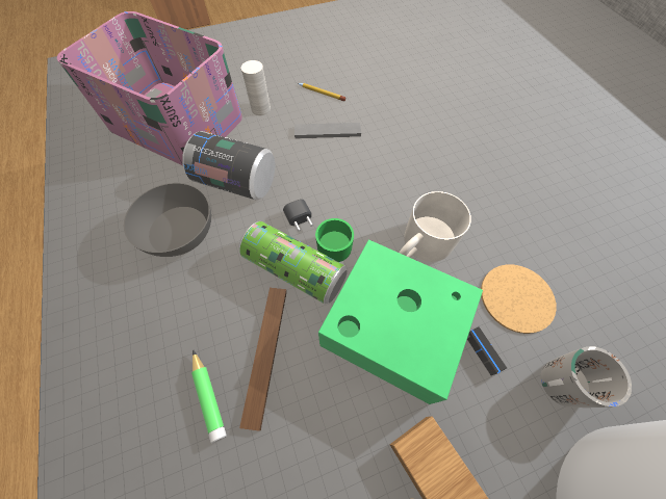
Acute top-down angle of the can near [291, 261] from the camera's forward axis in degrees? 60
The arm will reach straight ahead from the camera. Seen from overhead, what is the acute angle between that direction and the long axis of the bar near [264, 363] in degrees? 6
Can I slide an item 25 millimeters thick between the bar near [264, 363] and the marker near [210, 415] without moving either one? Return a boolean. False
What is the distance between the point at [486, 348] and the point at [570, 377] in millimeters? 80
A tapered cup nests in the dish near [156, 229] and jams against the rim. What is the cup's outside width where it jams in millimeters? 106
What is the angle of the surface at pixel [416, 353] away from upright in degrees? 90
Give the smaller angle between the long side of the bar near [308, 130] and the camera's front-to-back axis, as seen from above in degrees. 87
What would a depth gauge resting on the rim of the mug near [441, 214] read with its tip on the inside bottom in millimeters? 56
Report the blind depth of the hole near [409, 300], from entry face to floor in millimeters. 23
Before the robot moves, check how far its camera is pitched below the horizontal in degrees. 62
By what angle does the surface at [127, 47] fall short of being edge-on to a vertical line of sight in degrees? 0
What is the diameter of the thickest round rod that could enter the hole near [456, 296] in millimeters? 10
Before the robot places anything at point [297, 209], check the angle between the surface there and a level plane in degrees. 1
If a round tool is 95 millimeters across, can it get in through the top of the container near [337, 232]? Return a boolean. False
